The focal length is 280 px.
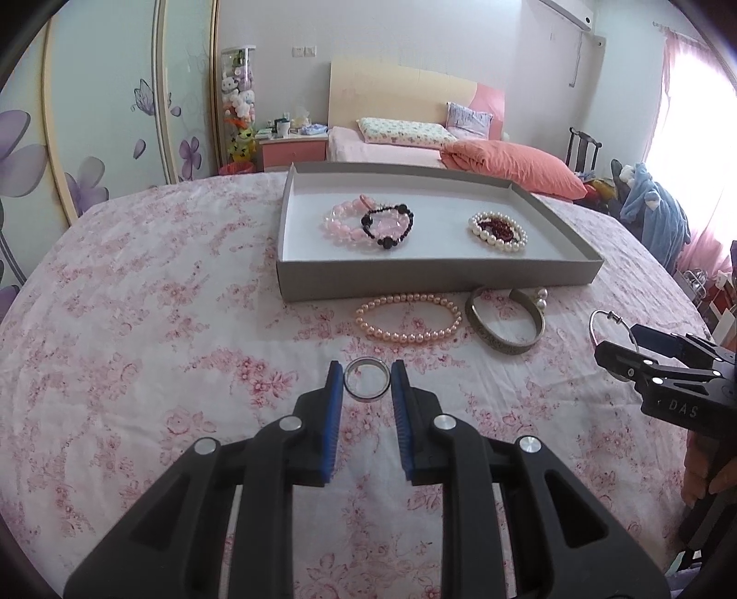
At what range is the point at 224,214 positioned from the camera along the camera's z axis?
280 mm

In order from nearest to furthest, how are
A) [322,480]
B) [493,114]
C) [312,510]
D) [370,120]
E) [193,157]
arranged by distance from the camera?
[322,480] < [312,510] < [193,157] < [370,120] < [493,114]

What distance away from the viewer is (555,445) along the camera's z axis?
0.128 meters

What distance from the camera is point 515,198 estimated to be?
1.205 feet

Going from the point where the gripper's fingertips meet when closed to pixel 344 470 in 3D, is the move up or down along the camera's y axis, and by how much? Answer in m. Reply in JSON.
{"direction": "down", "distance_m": 0.047}

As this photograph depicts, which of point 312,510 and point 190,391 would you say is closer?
point 312,510

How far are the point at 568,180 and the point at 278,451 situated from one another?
1.617 meters

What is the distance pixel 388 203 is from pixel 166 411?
0.278 meters

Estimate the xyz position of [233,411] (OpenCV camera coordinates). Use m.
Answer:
(-0.072, 0.059, 0.132)

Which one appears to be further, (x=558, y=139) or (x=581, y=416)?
(x=558, y=139)

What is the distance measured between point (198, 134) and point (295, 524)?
2.081 metres

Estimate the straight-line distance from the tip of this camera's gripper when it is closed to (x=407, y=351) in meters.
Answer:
0.051

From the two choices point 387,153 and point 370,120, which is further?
point 370,120

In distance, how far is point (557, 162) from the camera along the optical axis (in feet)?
3.700

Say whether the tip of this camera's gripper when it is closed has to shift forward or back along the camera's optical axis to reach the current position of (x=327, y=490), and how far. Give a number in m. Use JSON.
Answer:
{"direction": "back", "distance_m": 0.020}

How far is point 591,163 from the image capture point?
74.24 inches

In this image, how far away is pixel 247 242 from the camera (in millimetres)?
241

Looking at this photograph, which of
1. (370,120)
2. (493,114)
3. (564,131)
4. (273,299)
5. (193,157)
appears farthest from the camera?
(564,131)

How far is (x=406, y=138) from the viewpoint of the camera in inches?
63.00

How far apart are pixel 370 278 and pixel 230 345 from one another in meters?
0.102

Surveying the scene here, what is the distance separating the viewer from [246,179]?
35.6 centimetres

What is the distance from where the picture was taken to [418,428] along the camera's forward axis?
78 millimetres

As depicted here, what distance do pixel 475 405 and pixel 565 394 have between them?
7.5 cm

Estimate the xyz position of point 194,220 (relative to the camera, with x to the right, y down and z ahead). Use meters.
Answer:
(-0.195, -0.091, 0.268)

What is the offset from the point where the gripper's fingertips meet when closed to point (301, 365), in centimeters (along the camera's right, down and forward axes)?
(-3.8, 0.3, 2.9)

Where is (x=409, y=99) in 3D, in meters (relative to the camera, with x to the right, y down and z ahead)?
(0.326, -1.551, 1.769)

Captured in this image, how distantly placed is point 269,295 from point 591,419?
25.1 cm
